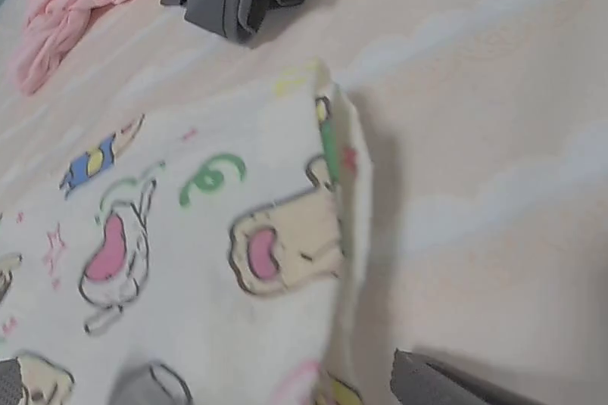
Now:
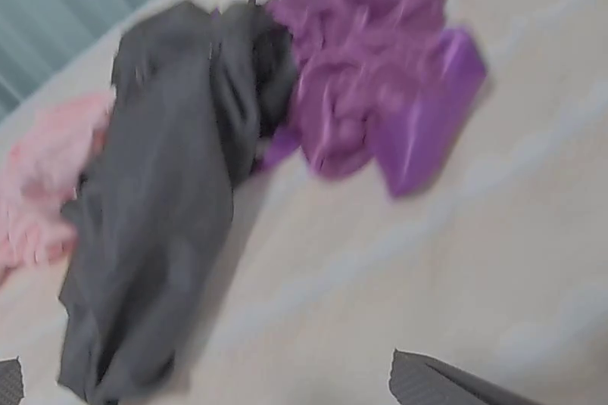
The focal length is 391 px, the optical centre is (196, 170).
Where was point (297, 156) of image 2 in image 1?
out of view
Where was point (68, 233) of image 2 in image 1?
out of view
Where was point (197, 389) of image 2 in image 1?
[346, 0]
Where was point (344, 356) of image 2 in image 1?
out of view
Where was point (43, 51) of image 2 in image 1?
out of view
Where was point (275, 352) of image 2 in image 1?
out of view
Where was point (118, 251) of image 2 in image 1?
out of view
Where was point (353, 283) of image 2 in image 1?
out of view
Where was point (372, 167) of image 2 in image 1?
out of view
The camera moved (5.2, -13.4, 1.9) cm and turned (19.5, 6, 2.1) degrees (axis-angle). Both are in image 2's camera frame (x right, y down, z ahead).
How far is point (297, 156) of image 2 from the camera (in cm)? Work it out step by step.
Match in image 1: out of view, so can't triangulate
Depth by eye ≈ 25.9 cm
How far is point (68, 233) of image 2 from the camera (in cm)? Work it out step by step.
Match in image 1: out of view, so can't triangulate
Depth by eye ≈ 34.4 cm
